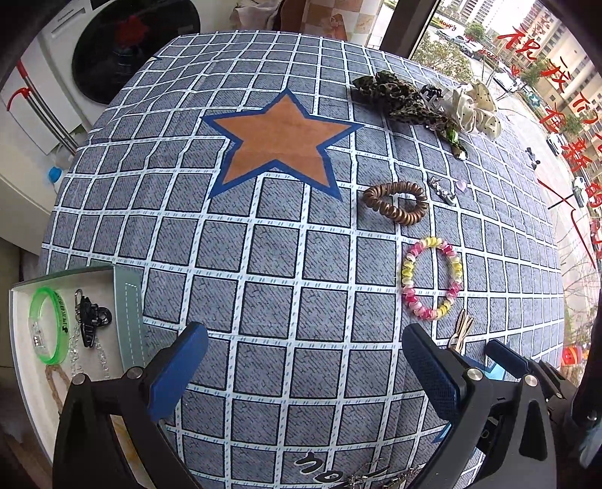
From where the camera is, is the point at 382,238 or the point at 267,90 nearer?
the point at 382,238

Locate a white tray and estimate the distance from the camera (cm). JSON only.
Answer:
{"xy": [129, 301], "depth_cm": 12.7}

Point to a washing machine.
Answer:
[131,49]

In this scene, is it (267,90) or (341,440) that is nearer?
(341,440)

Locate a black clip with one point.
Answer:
(92, 320)

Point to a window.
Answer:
[527, 75]

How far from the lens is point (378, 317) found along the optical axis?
6.42 inches

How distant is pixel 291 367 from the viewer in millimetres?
148

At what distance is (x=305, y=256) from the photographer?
0.169m

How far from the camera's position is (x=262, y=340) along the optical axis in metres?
0.150

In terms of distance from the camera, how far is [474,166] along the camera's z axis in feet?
0.751

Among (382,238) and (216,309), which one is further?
(382,238)

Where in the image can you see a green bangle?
(49, 327)

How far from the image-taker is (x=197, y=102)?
0.657ft

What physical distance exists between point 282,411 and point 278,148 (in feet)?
0.702

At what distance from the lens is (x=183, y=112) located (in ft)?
0.629

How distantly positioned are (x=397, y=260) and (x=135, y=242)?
0.216 meters

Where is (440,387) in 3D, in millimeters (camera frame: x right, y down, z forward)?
(51, 48, 65)

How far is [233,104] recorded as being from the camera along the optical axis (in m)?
0.206

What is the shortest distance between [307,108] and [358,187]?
110 millimetres

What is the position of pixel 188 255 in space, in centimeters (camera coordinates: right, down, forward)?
(-8.6, -0.1, 15.9)

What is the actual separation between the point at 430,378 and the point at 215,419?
0.146m
